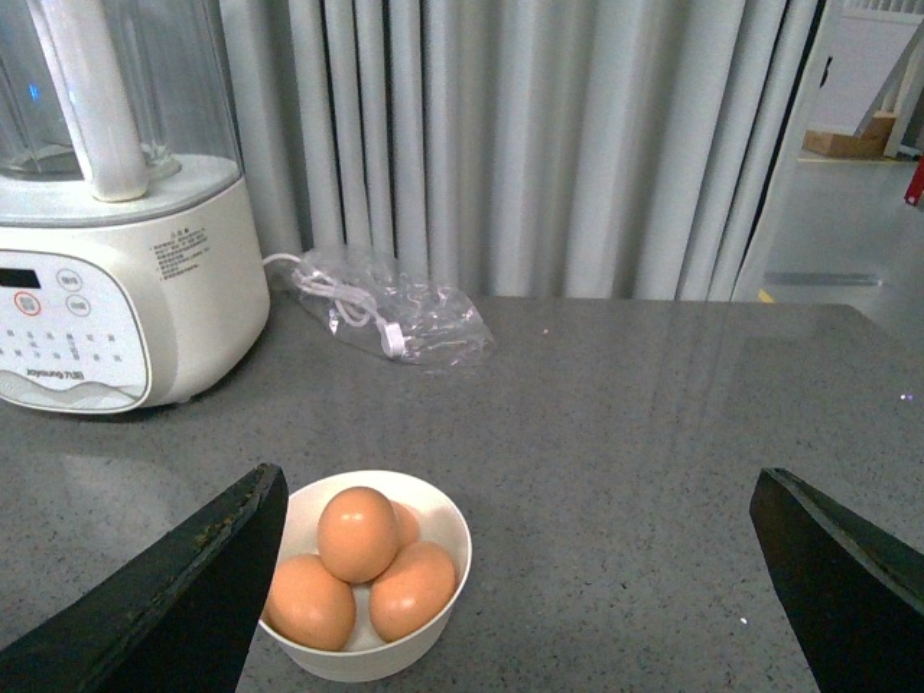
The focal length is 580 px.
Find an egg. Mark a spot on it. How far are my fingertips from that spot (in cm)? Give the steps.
Where the fingertips would meet: at (508, 482), depth: about 10.0 cm
Egg: at (415, 588), depth: about 28.8 cm
Forward = object depth - fingertip depth = 28.8 - 10.0 = 18.8 cm
Right of the fingertips: about -3.2 cm
Down from the fingertips: about 9.5 cm
Straight-line distance = sqrt(forward^2 + right^2 + down^2) = sqrt(18.8^2 + (-3.2)^2 + 9.5^2) = 21.3 cm
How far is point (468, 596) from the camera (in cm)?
33.1
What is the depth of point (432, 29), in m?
0.527
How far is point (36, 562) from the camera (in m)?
0.347
